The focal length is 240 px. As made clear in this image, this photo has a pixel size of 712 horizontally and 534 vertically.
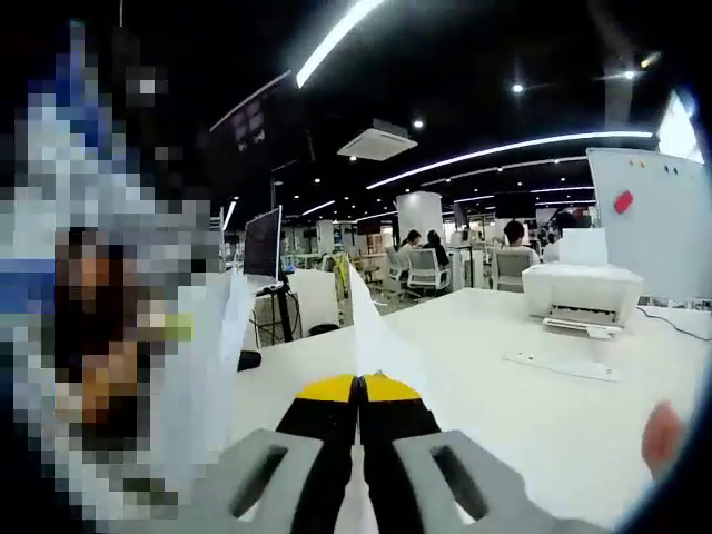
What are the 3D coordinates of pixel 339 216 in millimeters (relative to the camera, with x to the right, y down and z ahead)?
(-396, -1230, 5237)

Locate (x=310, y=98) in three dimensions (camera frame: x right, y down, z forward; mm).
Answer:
(-562, -2086, 2241)

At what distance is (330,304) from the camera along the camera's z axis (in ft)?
7.054

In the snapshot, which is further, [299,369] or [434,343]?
[434,343]

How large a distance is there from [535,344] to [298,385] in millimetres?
536

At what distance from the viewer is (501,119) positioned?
8.293 feet

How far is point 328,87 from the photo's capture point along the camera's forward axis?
207.6cm

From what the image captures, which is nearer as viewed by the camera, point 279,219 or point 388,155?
point 279,219

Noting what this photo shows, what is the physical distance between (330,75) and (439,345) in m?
2.702

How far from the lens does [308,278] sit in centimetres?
205.6

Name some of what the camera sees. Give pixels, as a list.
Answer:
- sheet (373, 334)

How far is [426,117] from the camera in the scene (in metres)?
2.795

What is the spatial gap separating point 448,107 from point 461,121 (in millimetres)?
465

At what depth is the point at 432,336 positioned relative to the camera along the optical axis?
1.911ft

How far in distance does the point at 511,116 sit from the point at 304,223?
466.1cm

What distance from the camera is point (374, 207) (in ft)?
18.070

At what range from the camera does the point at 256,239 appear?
2.734 ft

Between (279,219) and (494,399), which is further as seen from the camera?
(279,219)
